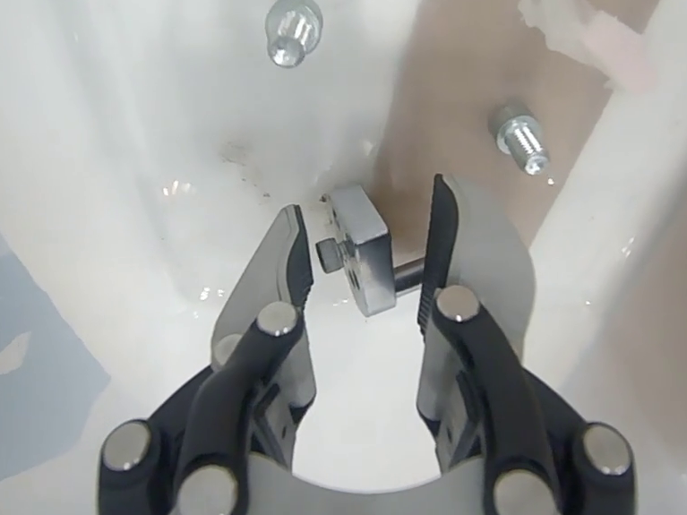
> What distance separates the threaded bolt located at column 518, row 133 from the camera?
12 cm.
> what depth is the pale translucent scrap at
10 cm.
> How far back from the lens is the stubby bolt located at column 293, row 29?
10 cm.
